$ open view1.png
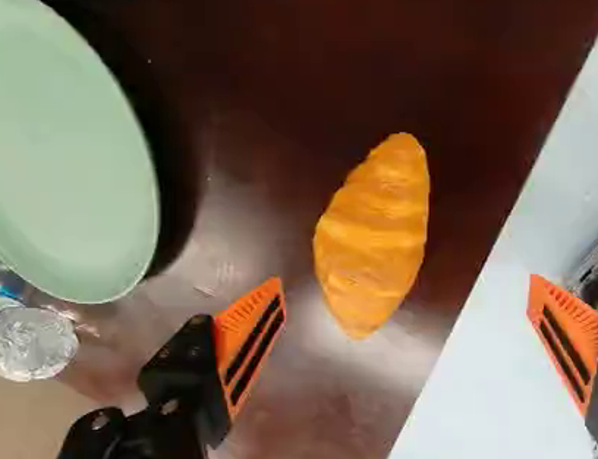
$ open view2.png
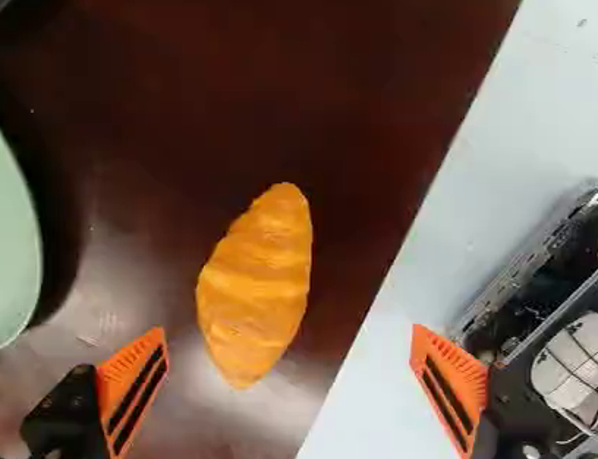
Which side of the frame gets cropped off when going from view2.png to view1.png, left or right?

Right

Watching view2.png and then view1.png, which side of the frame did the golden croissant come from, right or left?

Left

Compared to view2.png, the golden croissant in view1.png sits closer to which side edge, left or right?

Right

